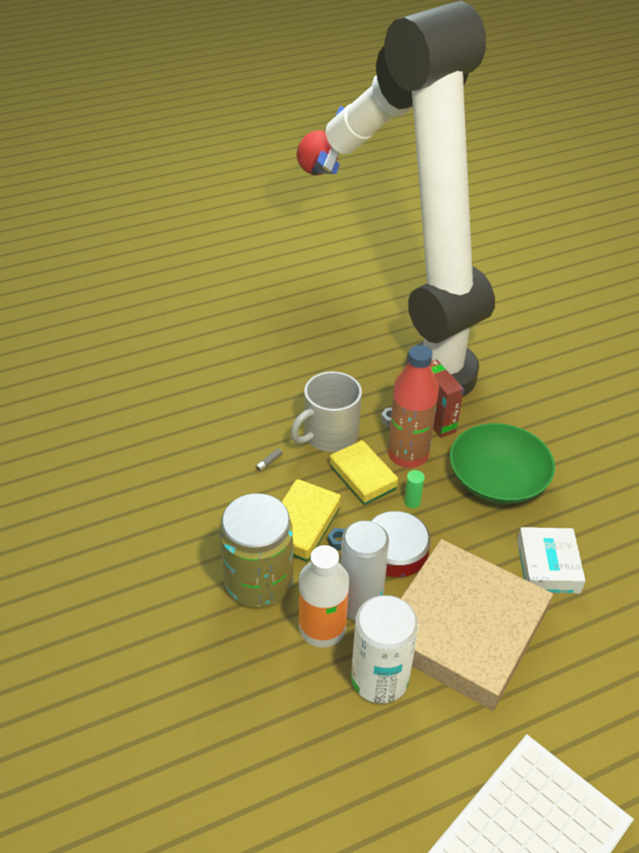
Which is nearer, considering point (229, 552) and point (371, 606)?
point (371, 606)

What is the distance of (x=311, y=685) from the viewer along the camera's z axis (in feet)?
3.35

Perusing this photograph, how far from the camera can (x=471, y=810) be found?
912 mm

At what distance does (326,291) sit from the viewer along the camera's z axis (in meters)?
1.54

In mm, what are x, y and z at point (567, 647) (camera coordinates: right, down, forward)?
(292, 261, 1062)

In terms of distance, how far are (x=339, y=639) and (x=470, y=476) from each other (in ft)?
1.04

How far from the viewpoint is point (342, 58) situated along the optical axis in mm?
2216

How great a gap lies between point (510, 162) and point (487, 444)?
840 millimetres

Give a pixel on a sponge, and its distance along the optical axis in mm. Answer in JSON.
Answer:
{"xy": [364, 472], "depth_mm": 1220}

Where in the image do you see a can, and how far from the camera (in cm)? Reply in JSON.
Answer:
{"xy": [364, 562], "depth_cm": 99.4}

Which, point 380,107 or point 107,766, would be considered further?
point 380,107

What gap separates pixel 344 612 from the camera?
1.03 meters

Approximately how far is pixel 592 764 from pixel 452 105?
2.571 feet

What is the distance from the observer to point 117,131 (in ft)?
6.36

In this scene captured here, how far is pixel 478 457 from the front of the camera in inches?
49.87

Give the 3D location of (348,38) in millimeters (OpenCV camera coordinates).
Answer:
(73, -992, 2302)

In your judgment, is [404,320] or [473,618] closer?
[473,618]

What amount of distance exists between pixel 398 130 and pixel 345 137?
27.41 inches

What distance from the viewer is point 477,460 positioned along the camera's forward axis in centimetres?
126.5
